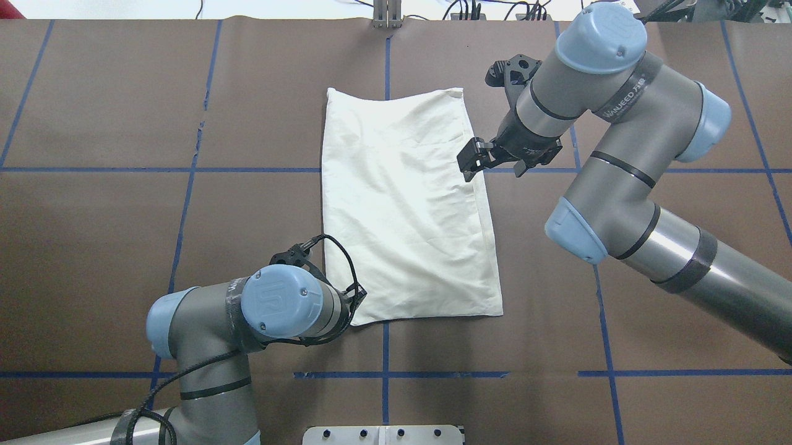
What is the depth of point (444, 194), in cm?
86.8
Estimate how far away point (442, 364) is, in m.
0.765
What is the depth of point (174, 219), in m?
0.855
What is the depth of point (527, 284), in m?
0.818
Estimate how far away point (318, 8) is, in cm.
119.3
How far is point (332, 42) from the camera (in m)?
1.021
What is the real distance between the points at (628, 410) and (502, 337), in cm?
23.8
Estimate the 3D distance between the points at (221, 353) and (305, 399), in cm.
31.6
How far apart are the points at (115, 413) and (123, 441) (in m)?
0.361
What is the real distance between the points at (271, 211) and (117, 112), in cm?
42.3
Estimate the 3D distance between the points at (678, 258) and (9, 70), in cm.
133.7
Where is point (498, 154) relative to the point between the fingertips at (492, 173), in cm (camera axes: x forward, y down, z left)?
-8.9, -1.8, 1.0
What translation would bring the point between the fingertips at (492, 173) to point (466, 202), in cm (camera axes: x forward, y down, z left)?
14.2, 4.1, 2.0
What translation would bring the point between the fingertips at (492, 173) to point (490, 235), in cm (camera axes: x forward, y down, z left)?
11.7, 10.7, -2.3
